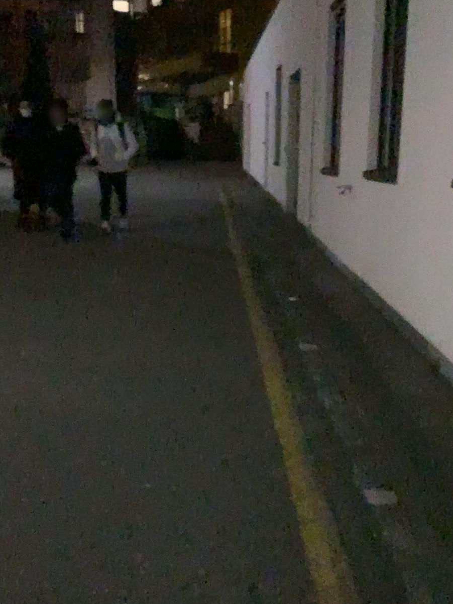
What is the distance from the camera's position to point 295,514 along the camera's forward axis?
3.05 m

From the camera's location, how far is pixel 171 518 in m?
2.98

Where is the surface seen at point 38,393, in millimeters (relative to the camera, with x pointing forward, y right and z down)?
(4306, -990, 487)

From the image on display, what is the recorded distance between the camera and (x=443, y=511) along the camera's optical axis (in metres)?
2.98

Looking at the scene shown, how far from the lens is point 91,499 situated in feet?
10.2

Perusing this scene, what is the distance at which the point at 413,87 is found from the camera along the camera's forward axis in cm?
491

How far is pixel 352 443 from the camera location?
3.70m

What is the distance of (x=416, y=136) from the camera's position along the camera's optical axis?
15.9ft

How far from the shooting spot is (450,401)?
4.13 m

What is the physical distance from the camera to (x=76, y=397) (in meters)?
4.28

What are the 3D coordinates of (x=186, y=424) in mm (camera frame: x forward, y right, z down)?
(3973, -198, 601)
